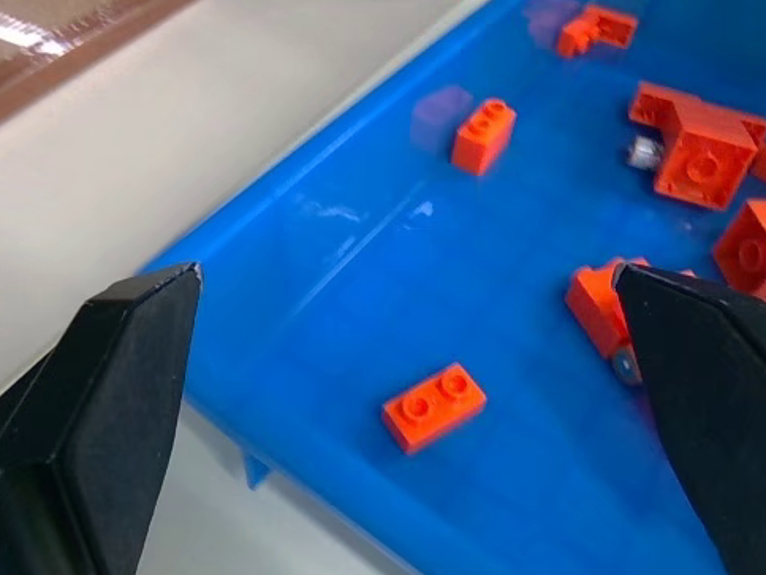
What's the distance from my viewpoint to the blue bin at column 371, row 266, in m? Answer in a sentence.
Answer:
The depth of the blue bin at column 371, row 266 is 0.232 m.
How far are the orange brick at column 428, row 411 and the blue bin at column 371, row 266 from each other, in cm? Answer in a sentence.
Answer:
The real-world distance between the orange brick at column 428, row 411 and the blue bin at column 371, row 266 is approximately 6.6 cm.
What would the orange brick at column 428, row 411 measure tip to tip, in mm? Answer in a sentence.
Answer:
The overall length of the orange brick at column 428, row 411 works out to 29 mm.
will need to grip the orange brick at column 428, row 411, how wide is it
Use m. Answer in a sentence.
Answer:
To grasp the orange brick at column 428, row 411, the gripper must open about 0.016 m.
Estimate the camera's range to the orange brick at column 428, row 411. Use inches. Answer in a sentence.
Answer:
The range from the camera to the orange brick at column 428, row 411 is 7.2 in.
